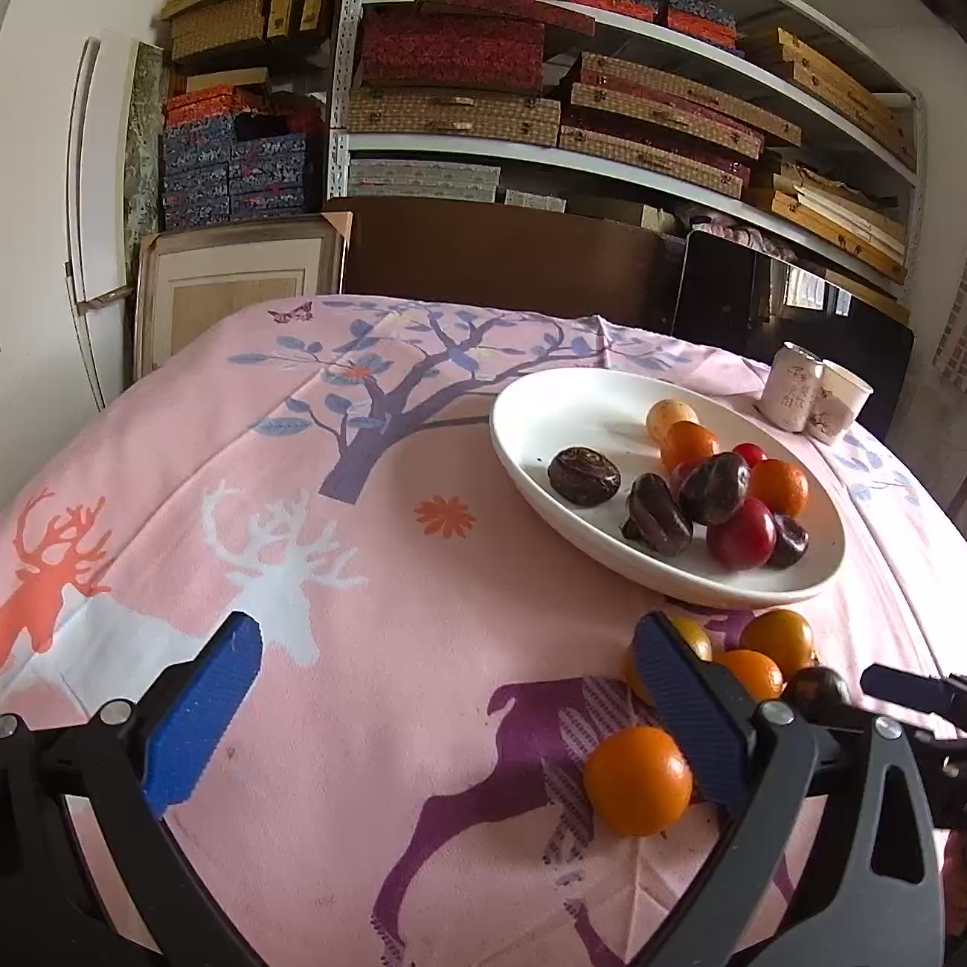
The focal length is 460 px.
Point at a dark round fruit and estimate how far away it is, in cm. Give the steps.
Position in the image: (586, 478)
Opposite edges: (556, 456), (611, 497)
Size in the image = sqrt((611 - 556)^2 + (497 - 456)^2) = 69 px
True size: about 3.9 cm
Depth = focal length * true size / size in the image = 460 * 3.9 / 69 = 26.0 cm
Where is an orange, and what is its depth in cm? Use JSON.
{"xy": [636, 776], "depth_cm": 11.6}
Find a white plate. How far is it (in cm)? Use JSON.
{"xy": [549, 410], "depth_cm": 32.5}
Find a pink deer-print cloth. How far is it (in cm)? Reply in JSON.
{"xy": [387, 804], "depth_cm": 12.7}
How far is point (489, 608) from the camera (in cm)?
20.0
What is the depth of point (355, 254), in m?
1.054
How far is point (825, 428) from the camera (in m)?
0.385
